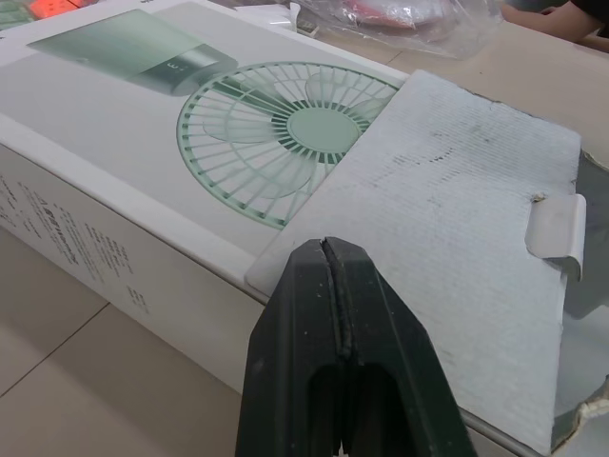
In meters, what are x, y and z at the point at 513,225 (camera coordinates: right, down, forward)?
(0.072, 0.000, 0.126)

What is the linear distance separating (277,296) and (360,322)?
17mm

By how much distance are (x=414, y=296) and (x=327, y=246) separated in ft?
0.094

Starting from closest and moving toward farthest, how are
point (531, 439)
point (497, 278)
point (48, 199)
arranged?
point (531, 439), point (497, 278), point (48, 199)

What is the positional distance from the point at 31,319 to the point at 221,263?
0.402 ft

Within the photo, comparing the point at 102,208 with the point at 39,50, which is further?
the point at 39,50

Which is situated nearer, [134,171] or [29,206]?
[134,171]

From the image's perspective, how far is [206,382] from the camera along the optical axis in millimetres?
161

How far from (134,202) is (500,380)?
11.2cm

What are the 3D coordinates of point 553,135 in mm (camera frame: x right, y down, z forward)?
(114, -41, 168)

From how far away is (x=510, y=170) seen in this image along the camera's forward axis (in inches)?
5.74

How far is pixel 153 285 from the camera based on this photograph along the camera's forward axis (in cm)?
13.6

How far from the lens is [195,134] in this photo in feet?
0.454

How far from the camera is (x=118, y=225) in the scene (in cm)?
11.8

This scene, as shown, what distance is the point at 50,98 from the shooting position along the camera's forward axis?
0.141 metres

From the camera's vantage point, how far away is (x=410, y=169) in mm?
138

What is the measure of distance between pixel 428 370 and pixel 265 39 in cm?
18.9

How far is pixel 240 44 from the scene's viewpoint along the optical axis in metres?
0.191

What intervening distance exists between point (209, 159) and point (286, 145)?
0.030 metres

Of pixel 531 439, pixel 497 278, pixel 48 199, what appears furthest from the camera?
pixel 48 199

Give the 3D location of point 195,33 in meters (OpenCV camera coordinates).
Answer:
(-0.055, -0.098, 0.191)

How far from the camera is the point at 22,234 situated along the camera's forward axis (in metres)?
0.186

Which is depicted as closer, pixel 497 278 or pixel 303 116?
pixel 497 278
